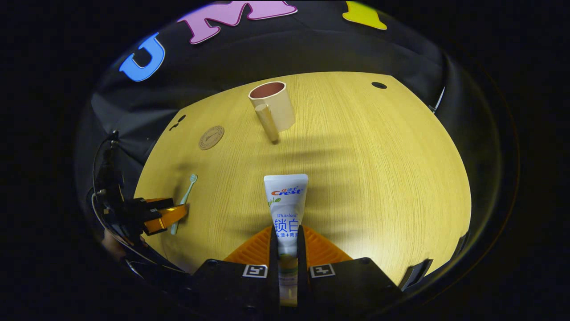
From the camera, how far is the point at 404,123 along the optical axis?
23.2 cm

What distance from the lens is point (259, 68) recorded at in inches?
17.17

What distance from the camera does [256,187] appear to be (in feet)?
0.79

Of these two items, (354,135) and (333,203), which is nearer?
(333,203)

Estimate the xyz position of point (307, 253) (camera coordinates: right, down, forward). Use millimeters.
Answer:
(16, 74, 85)

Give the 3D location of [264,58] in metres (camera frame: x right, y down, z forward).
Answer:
(-0.076, -0.435, 0.382)

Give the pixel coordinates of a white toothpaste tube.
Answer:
[286,200]

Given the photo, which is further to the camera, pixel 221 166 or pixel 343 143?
pixel 221 166

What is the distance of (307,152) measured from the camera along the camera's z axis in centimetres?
25.4

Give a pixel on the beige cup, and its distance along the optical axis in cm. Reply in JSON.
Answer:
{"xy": [274, 104], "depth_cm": 23.3}

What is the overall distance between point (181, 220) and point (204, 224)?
8.5cm

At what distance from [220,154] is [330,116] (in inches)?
10.74

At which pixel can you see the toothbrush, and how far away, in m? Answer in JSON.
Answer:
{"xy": [186, 191], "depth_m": 0.281}

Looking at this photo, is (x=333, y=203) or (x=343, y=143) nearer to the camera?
(x=333, y=203)

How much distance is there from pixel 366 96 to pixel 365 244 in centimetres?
39.0

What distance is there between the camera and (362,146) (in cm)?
23.1

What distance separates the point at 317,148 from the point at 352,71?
0.46 metres

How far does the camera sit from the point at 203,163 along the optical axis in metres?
0.32

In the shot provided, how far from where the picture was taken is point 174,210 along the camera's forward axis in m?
0.20

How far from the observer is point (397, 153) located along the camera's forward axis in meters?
0.20
